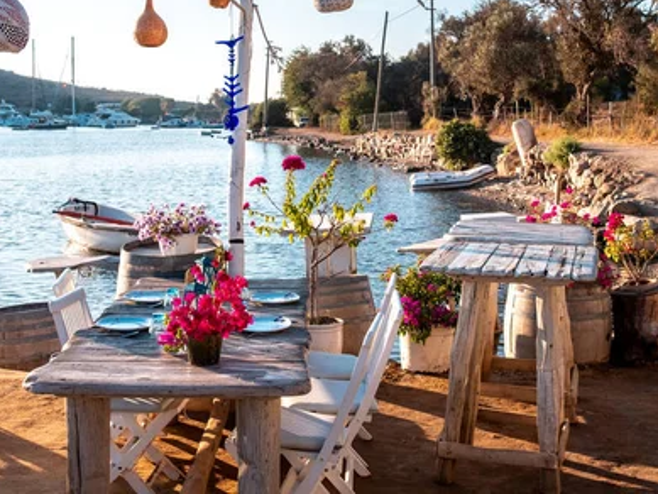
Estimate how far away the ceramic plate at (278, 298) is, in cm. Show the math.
Endpoints: (248, 297), (300, 297)
True span: about 29.2 cm
Span in pixels = 300 - 248 = 52 px
Focal length: about 880 px
Depth = focal length * true span / span in pixels = 880 * 29.2 / 52 = 494.2 cm
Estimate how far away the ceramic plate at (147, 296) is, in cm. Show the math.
Endpoints: (121, 297), (166, 297)
True span: about 24.6 cm
Span in pixels = 166 - 121 = 45 px
Depth = focal length * true span / span in pixels = 880 * 24.6 / 45 = 481.1 cm
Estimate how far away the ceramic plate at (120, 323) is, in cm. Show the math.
Endpoints: (95, 323), (152, 323)
True span: about 26.6 cm
Span in pixels = 152 - 95 = 57 px
Depth = focal length * true span / span in pixels = 880 * 26.6 / 57 = 410.7 cm
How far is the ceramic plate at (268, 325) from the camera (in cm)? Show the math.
Endpoints: (247, 326), (291, 326)
True span: about 21.3 cm
Span in pixels = 291 - 247 = 44 px
Depth = focal length * true span / span in pixels = 880 * 21.3 / 44 = 426.0 cm
